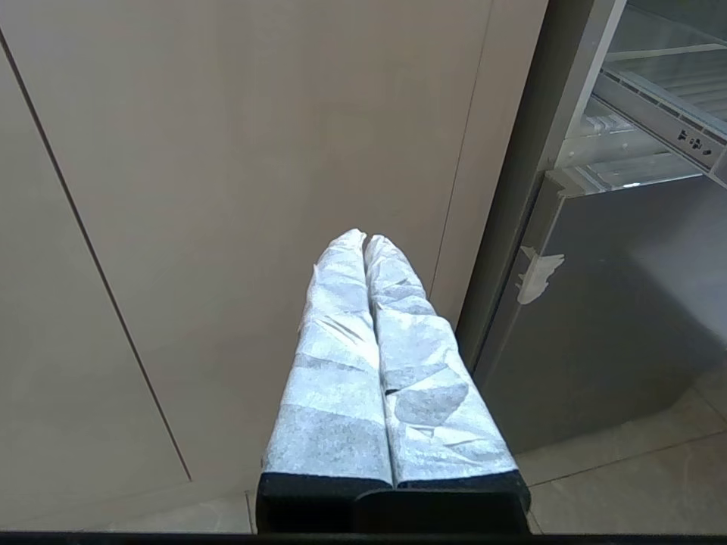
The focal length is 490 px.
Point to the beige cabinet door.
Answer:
(176, 228)

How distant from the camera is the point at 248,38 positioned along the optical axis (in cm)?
44.6

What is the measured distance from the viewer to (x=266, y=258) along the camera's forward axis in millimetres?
635

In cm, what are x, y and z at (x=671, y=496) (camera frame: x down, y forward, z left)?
(50.0, 117.2, -68.1)

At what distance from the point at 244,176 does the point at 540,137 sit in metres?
0.365

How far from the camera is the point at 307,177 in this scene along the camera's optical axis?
0.571 metres

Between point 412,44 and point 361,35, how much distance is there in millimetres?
56

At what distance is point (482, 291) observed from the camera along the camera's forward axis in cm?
82.4

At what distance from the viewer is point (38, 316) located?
575 millimetres

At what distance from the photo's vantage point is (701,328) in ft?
3.304

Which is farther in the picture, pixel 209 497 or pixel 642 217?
pixel 209 497

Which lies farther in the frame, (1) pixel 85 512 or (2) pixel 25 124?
(1) pixel 85 512

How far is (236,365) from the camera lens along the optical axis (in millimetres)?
766

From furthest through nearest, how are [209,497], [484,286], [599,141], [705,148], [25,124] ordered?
1. [209,497]
2. [484,286]
3. [599,141]
4. [705,148]
5. [25,124]

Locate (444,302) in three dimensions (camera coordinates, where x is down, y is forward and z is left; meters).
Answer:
(0.047, 0.822, -0.126)

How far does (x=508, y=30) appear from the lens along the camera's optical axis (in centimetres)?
53.0

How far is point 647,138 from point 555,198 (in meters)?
0.174

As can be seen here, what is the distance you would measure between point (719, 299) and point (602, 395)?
0.288 meters
